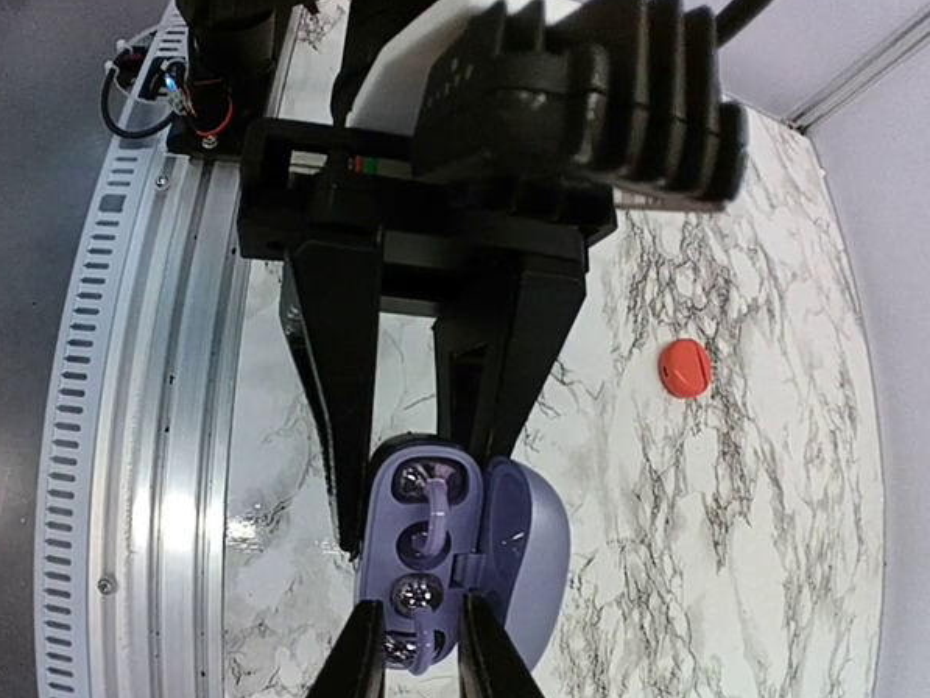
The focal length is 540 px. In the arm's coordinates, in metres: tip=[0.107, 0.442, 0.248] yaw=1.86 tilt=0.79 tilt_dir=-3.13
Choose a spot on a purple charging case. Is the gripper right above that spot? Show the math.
Purple charging case: at (463, 556)
Where the gripper would land: (394, 601)
Gap right in the picture ≈ 0.017 m
Gap up in the picture ≈ 0.011 m
Picture right, in the arm's axes = (cos(yaw), sin(yaw)) = (cos(1.86), sin(1.86)) = (-0.285, 0.958)
Picture up, in the arm's axes = (-sin(yaw), cos(yaw)) = (-0.958, -0.285)
Move = gap right * picture right + gap up * picture up = 0.017 * (-0.285, 0.958) + 0.011 * (-0.958, -0.285) = (-0.015, 0.013) m
New position = tip + move = (0.107, 0.442) + (-0.015, 0.013) = (0.092, 0.455) m
Distance to move = sqrt((-0.015)^2 + 0.013^2) = 0.01985 m
Lined up (within 0.02 m)? 0.01985 < 0.02, so yes
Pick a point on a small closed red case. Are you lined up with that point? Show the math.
Small closed red case: at (687, 370)
Where the gripper would land: (394, 601)
Gap right in the picture ≈ 0.281 m
Gap up in the picture ≈ 0.122 m
Picture right, in the arm's axes = (cos(yaw), sin(yaw)) = (cos(1.86), sin(1.86)) = (-0.285, 0.958)
Picture up, in the arm's axes = (-sin(yaw), cos(yaw)) = (-0.958, -0.285)
Move = gap right * picture right + gap up * picture up = 0.281 * (-0.285, 0.958) + 0.122 * (-0.958, -0.285) = (-0.197, 0.234) m
New position = tip + move = (0.107, 0.442) + (-0.197, 0.234) = (-0.090, 0.676) m
Distance to move = sqrt((-0.197)^2 + 0.234^2) = 0.306 m
Lined up (within 0.02 m)? 0.306 >= 0.02, so no
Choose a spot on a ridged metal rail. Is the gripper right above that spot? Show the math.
Ridged metal rail: at (151, 447)
Where the gripper would land: (394, 601)
Gap right in the picture ≈ -0.106 m
Gap up in the picture ≈ 0.054 m
Picture right, in the arm's axes = (cos(yaw), sin(yaw)) = (cos(1.86), sin(1.86)) = (-0.285, 0.958)
Picture up, in the arm's axes = (-sin(yaw), cos(yaw)) = (-0.958, -0.285)
Move = gap right * picture right + gap up * picture up = -0.106 * (-0.285, 0.958) + 0.054 * (-0.958, -0.285) = (-0.022, -0.117) m
New position = tip + move = (0.107, 0.442) + (-0.022, -0.117) = (0.085, 0.325) m
Distance to move = sqrt((-0.022)^2 + (-0.117)^2) = 0.119 m
Lined up (within 0.02 m)? 0.119 >= 0.02, so no
